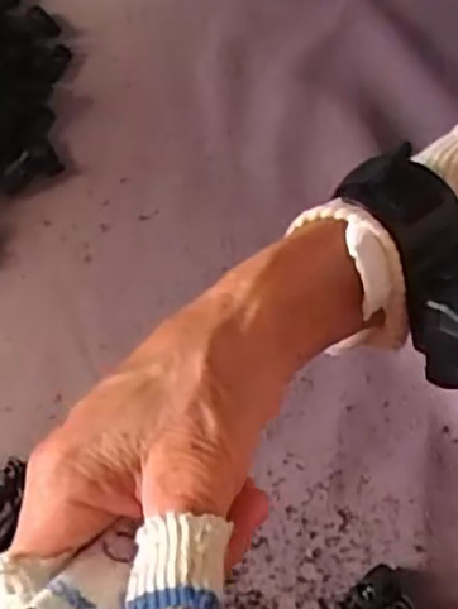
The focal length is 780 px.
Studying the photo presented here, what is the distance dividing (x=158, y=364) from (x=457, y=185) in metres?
0.141

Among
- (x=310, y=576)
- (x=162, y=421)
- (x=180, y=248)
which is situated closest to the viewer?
(x=162, y=421)

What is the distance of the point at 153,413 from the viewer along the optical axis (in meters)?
0.230

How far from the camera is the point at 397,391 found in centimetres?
38.5

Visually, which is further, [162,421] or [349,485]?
[349,485]

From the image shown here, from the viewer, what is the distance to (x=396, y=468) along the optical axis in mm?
369

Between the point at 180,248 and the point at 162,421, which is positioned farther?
the point at 180,248

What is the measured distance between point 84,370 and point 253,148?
0.544 ft

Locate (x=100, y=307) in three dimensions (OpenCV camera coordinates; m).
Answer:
(-0.068, 0.001, 0.425)

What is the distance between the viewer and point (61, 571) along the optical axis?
228 mm

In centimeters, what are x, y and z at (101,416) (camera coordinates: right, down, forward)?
(-3.6, 3.1, 23.3)

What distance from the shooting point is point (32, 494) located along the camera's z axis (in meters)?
0.233

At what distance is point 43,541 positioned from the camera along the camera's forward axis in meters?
0.229

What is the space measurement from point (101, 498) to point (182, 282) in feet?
0.705

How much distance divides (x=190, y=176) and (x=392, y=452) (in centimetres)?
19.7

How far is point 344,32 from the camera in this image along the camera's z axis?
507 mm

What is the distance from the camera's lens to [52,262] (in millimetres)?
439

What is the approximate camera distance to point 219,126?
1.564 ft

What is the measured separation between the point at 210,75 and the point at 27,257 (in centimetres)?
16.6

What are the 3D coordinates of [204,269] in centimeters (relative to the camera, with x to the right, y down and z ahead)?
(-1.3, -2.0, 43.7)

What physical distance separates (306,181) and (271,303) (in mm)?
218

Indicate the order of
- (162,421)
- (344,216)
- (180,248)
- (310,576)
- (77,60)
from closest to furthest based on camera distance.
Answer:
(162,421)
(344,216)
(310,576)
(180,248)
(77,60)

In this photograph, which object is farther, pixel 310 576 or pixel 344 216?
pixel 310 576
